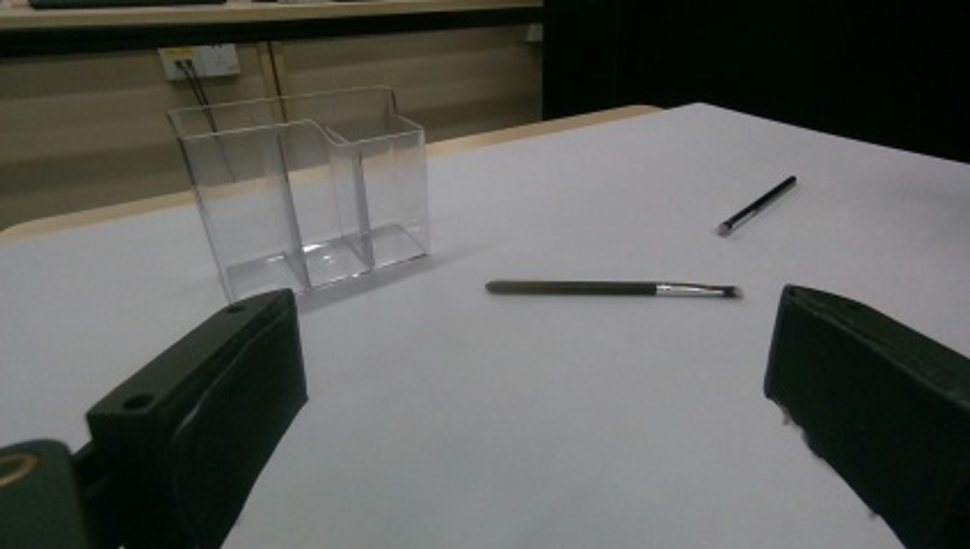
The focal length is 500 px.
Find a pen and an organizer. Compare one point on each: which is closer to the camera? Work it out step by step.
Pen: pixel (746, 213), depth ≈ 39.0 cm
Organizer: pixel (307, 165), depth ≈ 26.4 cm
Comparison: 26.4 < 39.0
Answer: organizer
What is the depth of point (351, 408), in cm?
22.4
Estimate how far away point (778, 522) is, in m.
0.180
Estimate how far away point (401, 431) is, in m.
0.214
